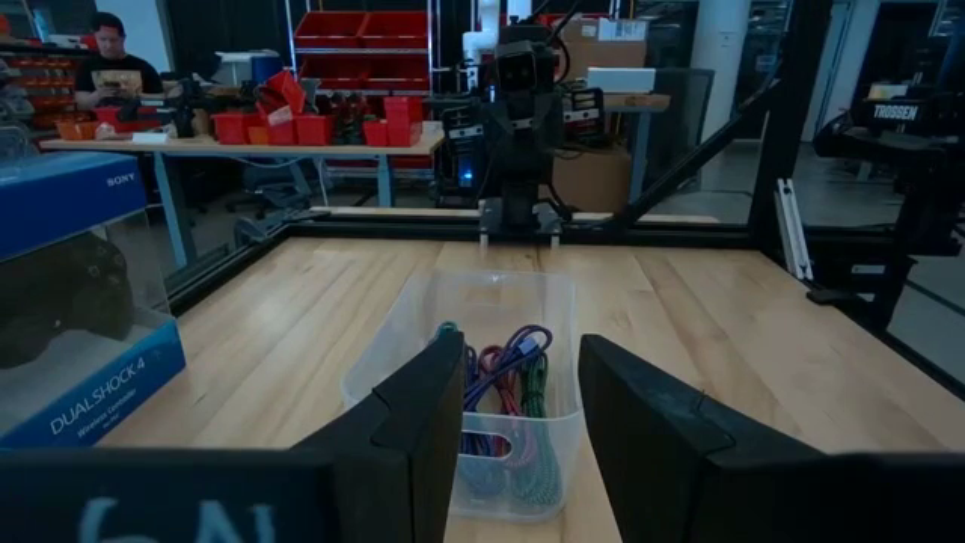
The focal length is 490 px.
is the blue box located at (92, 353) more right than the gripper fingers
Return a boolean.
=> False
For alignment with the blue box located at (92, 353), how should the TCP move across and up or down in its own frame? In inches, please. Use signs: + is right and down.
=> (-11.5, 4.5)
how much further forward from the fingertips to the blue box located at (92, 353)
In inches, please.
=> 8.2
